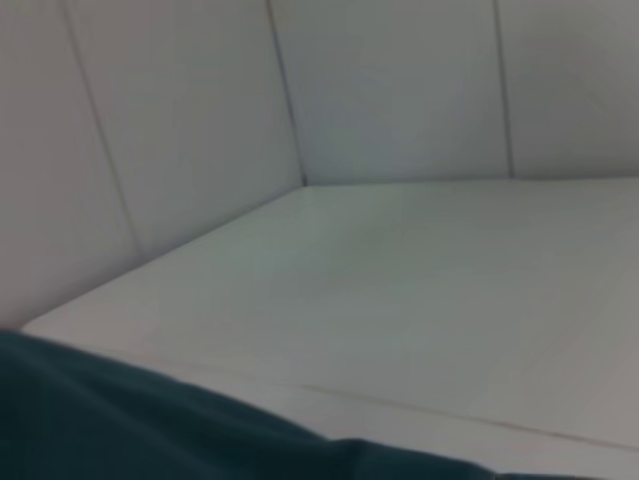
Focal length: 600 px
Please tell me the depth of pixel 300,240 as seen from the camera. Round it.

Roughly 0.83 m.

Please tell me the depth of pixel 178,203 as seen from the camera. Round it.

Roughly 0.90 m.

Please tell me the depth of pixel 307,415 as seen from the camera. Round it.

Roughly 0.42 m.

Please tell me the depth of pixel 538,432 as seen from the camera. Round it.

Roughly 0.36 m.

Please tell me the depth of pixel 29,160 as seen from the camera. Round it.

Roughly 0.72 m.

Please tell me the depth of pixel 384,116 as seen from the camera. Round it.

Roughly 1.02 m.

